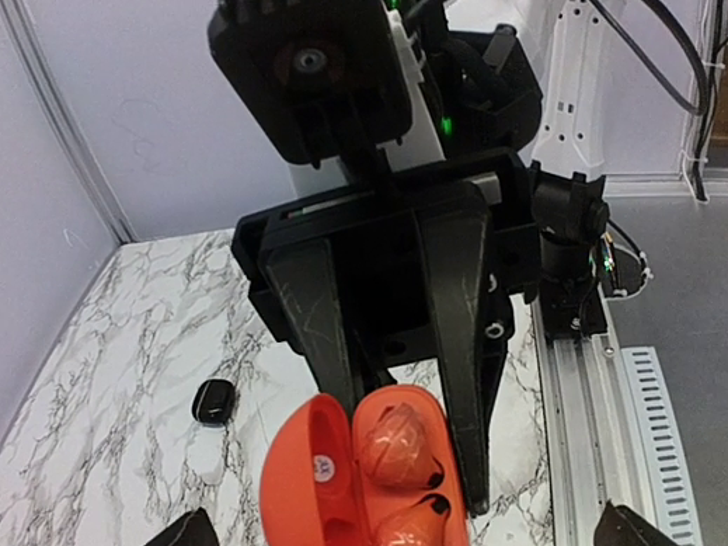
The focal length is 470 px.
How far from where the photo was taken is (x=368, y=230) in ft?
0.457

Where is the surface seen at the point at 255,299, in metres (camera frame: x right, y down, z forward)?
(-0.038, 0.009, 0.164)

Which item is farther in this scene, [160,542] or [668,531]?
[668,531]

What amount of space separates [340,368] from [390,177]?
0.214ft

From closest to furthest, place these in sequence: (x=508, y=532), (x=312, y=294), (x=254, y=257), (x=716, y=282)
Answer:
(x=312, y=294)
(x=254, y=257)
(x=508, y=532)
(x=716, y=282)

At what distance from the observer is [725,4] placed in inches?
16.32

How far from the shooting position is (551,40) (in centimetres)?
27.3

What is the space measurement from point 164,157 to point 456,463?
2.589ft

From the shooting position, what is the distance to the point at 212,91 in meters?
0.668

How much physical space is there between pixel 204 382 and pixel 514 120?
1.466 feet

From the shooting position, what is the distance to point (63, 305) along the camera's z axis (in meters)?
0.707

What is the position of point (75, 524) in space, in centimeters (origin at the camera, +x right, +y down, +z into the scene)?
(-32.8, 27.1, 40.9)

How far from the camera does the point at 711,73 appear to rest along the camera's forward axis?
0.484 meters

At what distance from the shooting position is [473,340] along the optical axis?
11.0 centimetres

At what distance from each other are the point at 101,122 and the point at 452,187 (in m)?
0.794

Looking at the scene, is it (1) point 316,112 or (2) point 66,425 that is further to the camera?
(2) point 66,425

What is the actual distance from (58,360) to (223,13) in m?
0.727

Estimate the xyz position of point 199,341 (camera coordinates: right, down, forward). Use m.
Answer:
(-0.210, 0.086, 0.577)

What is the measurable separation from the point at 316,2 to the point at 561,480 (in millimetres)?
394

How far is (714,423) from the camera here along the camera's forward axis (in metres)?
0.341

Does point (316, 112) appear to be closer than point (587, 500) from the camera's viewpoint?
Yes

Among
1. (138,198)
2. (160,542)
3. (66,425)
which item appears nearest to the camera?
(160,542)

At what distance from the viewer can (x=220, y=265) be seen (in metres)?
0.689
